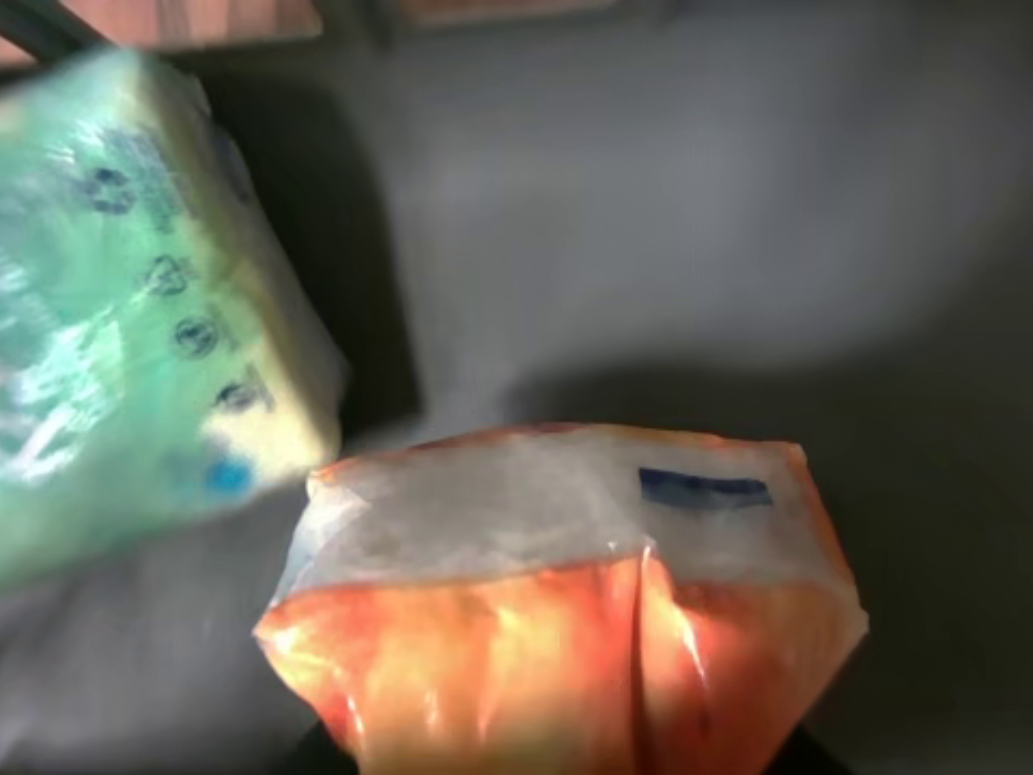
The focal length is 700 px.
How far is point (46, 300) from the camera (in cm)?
7.3
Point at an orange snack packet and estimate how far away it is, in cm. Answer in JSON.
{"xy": [564, 606], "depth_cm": 6.2}
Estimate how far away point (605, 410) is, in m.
0.104
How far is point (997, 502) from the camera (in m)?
0.105
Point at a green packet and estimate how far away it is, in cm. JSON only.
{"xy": [95, 367], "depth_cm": 7.6}
